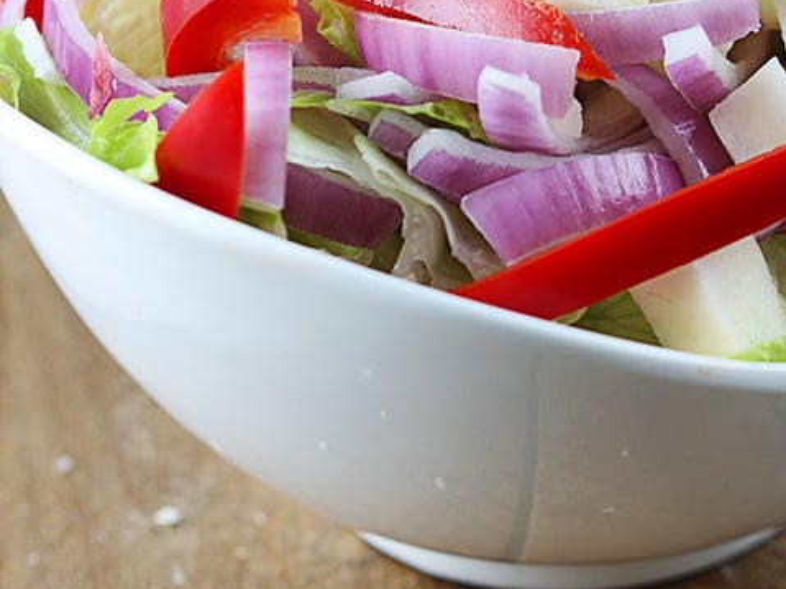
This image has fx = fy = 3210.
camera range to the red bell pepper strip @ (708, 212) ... 52.7 cm
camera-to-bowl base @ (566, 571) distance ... 58.6 cm
